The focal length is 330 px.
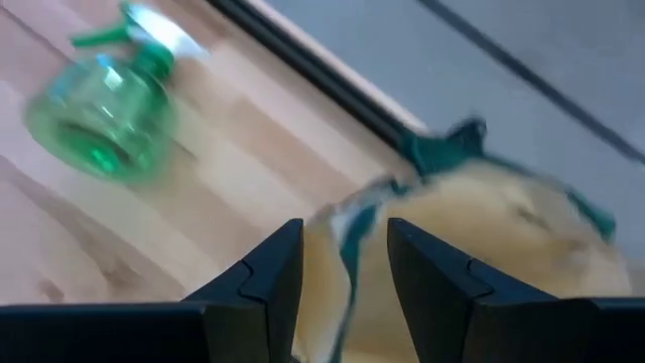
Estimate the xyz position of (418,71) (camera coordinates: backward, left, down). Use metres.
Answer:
(-1.337, -0.400, -0.439)

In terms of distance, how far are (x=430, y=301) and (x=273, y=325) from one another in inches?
1.42

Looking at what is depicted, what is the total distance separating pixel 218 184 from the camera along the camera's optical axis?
289 mm

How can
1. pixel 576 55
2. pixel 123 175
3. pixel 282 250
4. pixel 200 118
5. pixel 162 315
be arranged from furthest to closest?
1. pixel 576 55
2. pixel 200 118
3. pixel 123 175
4. pixel 282 250
5. pixel 162 315

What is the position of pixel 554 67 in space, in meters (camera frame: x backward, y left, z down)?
(-1.417, -1.022, -0.486)

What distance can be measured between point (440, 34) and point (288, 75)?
50.91 inches

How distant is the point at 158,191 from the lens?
28.1 cm

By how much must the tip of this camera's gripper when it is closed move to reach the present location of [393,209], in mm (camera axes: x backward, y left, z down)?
(-41, -23, -4)

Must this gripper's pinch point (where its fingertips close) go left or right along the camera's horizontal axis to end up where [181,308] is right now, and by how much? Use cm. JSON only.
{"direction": "left", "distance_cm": 2.5}

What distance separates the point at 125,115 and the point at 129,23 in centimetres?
13.6

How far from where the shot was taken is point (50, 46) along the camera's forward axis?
0.301m

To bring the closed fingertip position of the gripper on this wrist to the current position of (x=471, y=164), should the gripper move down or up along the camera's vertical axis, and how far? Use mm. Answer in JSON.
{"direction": "up", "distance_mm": 25}

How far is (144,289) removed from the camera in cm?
26.0

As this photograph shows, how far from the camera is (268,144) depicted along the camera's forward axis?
30.4 cm

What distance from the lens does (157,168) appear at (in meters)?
0.286

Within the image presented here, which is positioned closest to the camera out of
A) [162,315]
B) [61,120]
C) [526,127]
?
[162,315]

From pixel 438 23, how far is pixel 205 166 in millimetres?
1419

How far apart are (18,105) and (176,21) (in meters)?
0.157

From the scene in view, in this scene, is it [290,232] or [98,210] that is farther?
[98,210]

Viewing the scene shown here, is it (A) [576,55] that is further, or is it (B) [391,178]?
(A) [576,55]

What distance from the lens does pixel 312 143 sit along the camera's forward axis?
0.310m

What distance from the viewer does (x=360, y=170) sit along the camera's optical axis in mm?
309

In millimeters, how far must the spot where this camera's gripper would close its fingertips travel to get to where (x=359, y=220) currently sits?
43

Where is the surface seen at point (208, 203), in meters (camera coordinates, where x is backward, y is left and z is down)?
(-0.284, 0.098, 0.021)

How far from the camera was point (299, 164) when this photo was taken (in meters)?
0.303

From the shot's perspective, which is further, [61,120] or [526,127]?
[526,127]

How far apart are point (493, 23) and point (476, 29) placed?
0.094 m
